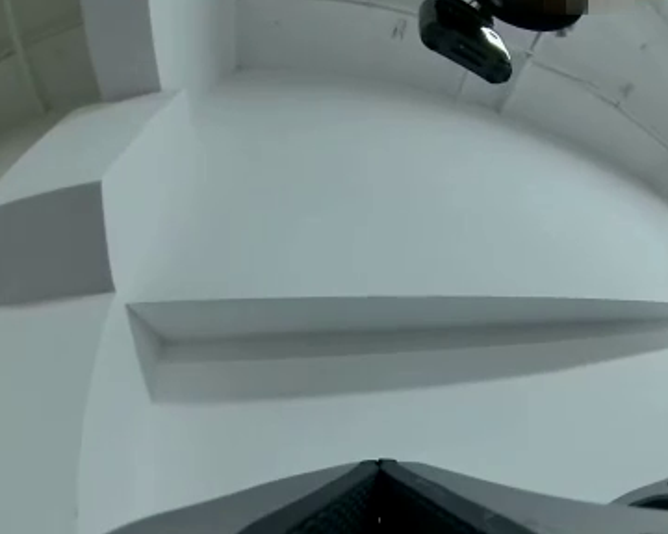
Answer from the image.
Give me the depth of the point at (553, 358). Give it in centimetres. Return JSON.
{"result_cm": 64.5}

I need the depth offset of the point at (286, 358) relative to the point at (520, 505), please. Give it in centimetres. Return JSON.
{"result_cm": 55.3}

Is the point at (531, 460) set back farther from the camera than the point at (605, 139)? Return JSON.
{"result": false}

Need depth of the point at (574, 223) from the camera. Give it in centimetres. Return JSON.
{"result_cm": 86.1}

what is distance of the point at (255, 297) to the camera
Give it in centimetres. Return JSON.
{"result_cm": 50.9}

Can you estimate how far the point at (286, 358) is from the point at (531, 460)? Give it in centimetres. Return JSON.
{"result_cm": 63.4}

Distance, the point at (255, 297) to the point at (520, 505)? Give it in centimetres. Return JSON.
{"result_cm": 50.2}

